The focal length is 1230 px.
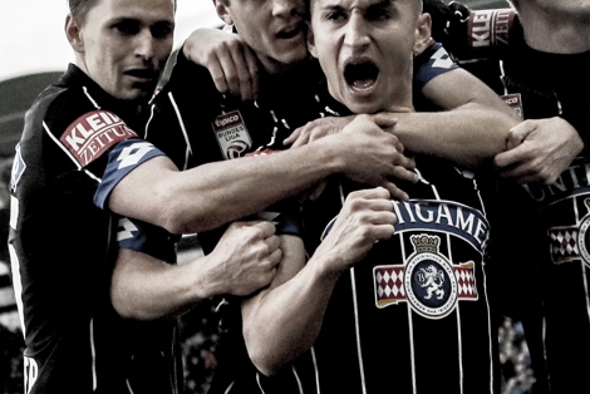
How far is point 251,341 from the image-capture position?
2.56 metres

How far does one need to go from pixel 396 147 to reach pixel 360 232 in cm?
33

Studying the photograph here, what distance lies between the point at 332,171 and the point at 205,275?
1.17 ft

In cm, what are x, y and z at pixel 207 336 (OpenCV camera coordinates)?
(-188, 302, 2688)

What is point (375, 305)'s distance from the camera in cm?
263

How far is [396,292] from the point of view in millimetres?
2631

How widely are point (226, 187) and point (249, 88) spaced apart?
0.50 meters

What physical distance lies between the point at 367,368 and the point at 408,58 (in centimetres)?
73

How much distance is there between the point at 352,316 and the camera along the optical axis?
263 centimetres

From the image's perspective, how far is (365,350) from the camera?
2.61 metres

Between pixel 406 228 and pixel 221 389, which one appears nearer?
pixel 406 228

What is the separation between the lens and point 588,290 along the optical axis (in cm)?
316

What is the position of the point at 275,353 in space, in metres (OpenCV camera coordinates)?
(-0.04, 0.31, 2.50)

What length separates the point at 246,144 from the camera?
312 centimetres

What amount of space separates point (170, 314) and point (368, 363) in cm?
61

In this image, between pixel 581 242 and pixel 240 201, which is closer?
pixel 240 201

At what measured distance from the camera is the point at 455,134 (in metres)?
2.75

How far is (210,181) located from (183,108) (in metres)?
0.53

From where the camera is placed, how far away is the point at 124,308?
306cm

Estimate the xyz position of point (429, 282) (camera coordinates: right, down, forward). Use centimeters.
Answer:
(29, 18, 264)
